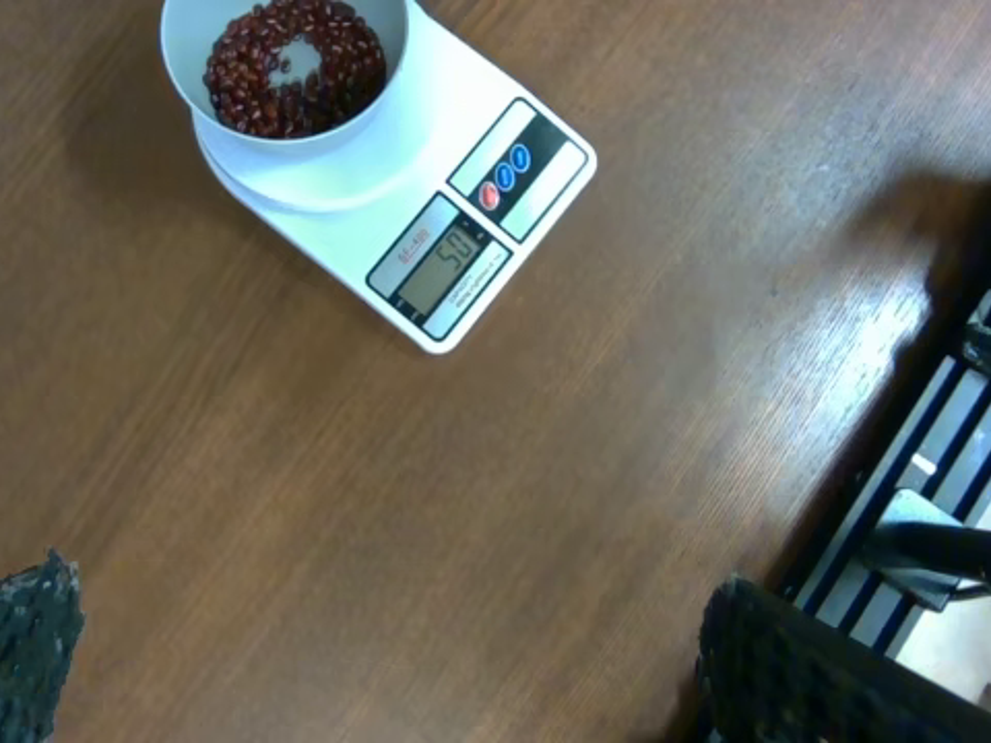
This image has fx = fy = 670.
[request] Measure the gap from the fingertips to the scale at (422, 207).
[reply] 30.9 cm
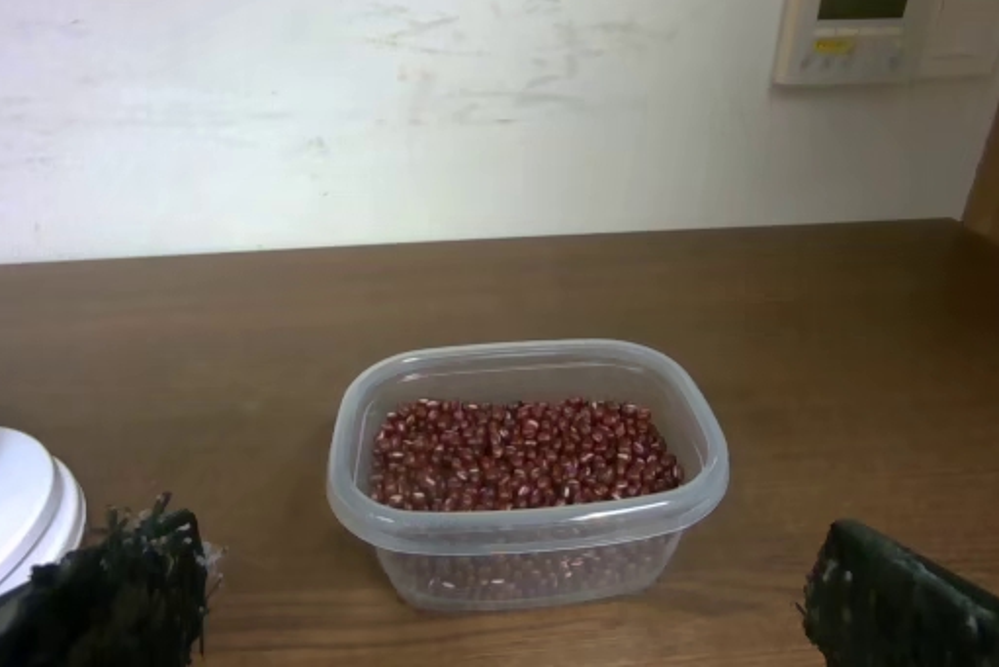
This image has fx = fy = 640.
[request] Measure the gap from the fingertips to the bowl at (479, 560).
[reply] 15.9 cm
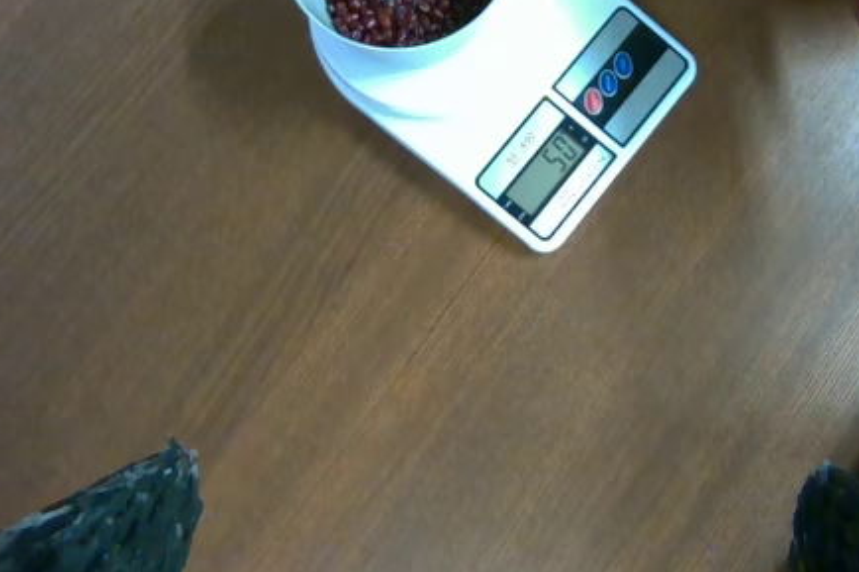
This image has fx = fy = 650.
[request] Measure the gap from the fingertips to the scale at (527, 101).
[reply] 31.2 cm
